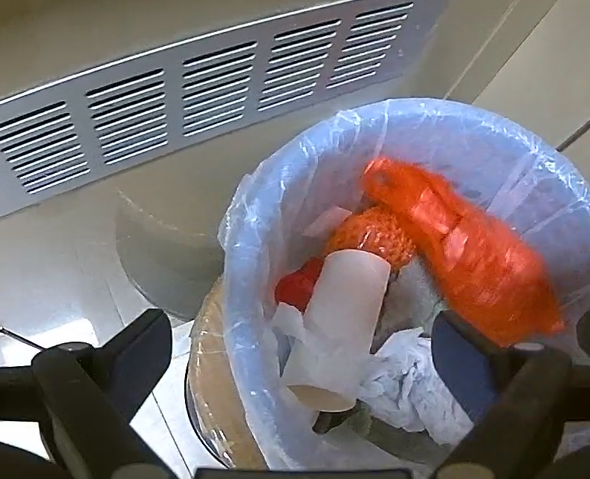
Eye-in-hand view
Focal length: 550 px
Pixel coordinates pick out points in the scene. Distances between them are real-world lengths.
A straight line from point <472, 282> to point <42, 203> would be 248 mm long.
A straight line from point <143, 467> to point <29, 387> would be 38 mm long.
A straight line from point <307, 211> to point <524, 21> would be 178 mm long.
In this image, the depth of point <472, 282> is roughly 329 mm.
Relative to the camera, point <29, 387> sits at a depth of 91 mm.
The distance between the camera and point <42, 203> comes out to 239 mm.
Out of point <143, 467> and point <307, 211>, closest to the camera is point <143, 467>.
